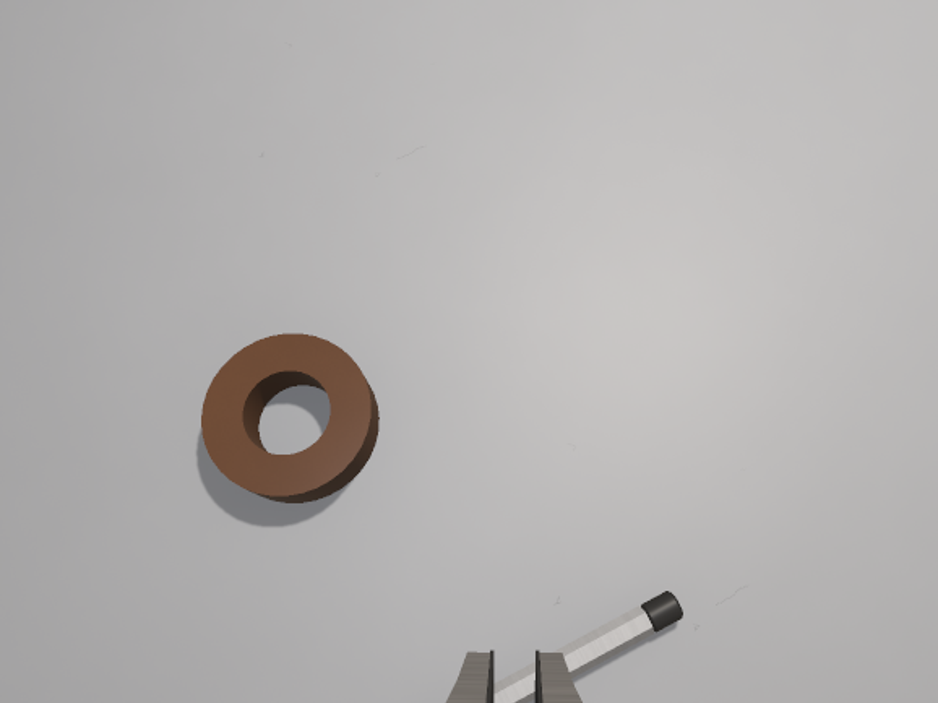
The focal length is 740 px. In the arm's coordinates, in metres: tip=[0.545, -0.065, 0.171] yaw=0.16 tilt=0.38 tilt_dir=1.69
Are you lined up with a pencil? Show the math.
Pencil: at (523, 679)
Spot straight below the gripper: (510, 655)
Error right in the image ≈ 0.005 m
Error up in the image ≈ -0.008 m
Image right, in the arm's axes = (cos(yaw), sin(yaw)) = (cos(0.16), sin(0.16)) = (0.987, 0.159)
Image up, in the arm's axes = (-sin(yaw), cos(yaw)) = (-0.159, 0.987)
Move = error right * image right + error up * image up = 0.005 * (0.987, 0.159) + (-0.008) * (-0.159, 0.987) = (0.006, -0.007) m
New position = tip + move = (0.545, -0.065) + (0.006, -0.007) = (0.551, -0.072) m
Length of the move = sqrt(0.006^2 + (-0.007)^2) = 0.009 m
Lined up (within 0.02 m)? 0.009 < 0.02, so yes
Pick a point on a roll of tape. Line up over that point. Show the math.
Roll of tape: at (258, 387)
Spot straight below the gripper: (510, 655)
Error right in the image ≈ -0.095 m
Error up in the image ≈ 0.094 m
Image right, in the arm's axes = (cos(yaw), sin(yaw)) = (cos(0.16), sin(0.16)) = (0.987, 0.159)
Image up, in the arm's axes = (-sin(yaw), cos(yaw)) = (-0.159, 0.987)
Move = error right * image right + error up * image up = -0.095 * (0.987, 0.159) + 0.094 * (-0.159, 0.987) = (-0.109, 0.078) m
New position = tip + move = (0.545, -0.065) + (-0.109, 0.078) = (0.436, 0.013) m
Length of the move = sqrt((-0.109)^2 + 0.078^2) = 0.134 m
Lined up to begin with (within 0.02 m)? 0.134 >= 0.02, so no
